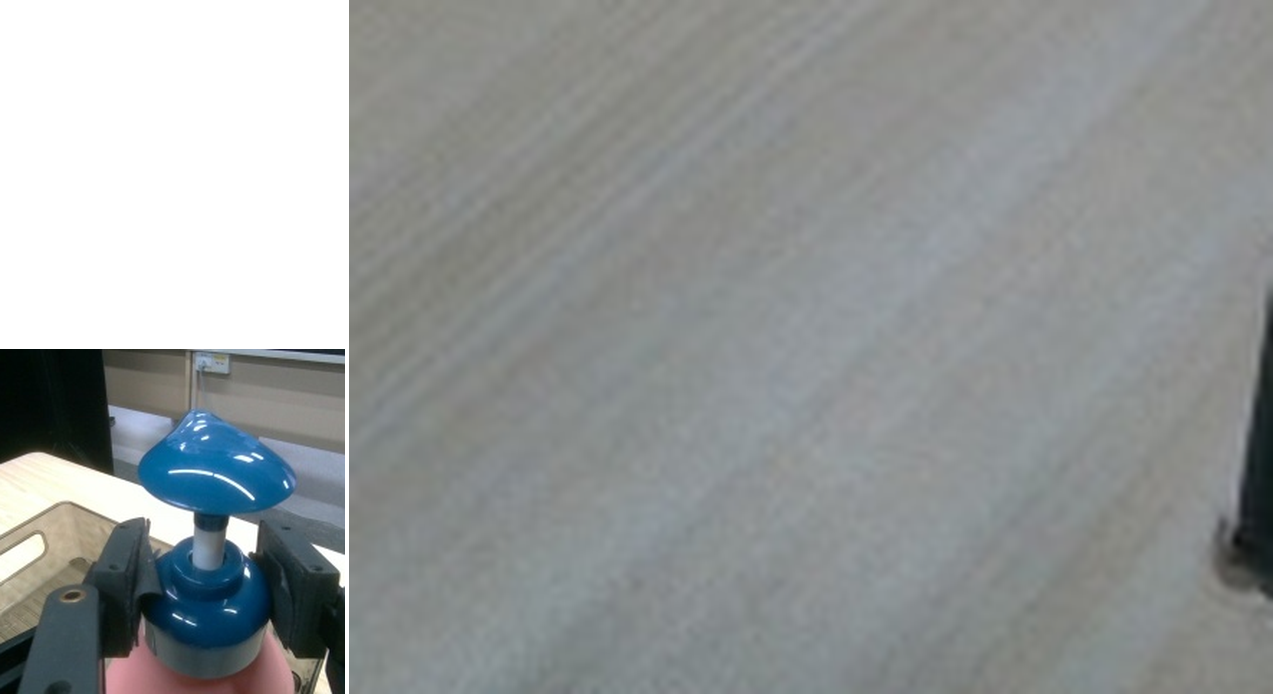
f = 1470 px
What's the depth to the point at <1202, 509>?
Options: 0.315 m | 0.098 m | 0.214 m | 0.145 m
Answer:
0.145 m
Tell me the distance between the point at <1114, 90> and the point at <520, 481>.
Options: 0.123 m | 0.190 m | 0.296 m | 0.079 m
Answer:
0.079 m
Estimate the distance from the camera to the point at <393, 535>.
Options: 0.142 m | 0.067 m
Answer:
0.142 m
